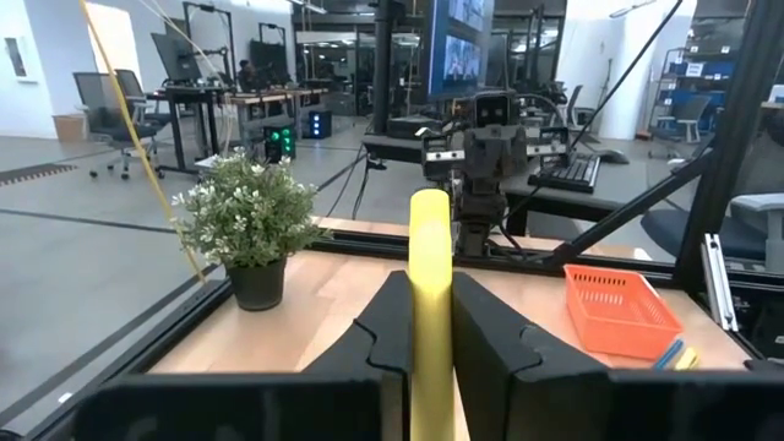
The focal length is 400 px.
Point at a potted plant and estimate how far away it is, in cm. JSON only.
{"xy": [249, 227], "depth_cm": 47.9}
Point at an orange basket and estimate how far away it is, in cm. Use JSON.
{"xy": [621, 325], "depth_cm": 48.0}
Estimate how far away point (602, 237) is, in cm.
66.0
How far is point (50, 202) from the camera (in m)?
3.468
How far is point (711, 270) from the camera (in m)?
0.610
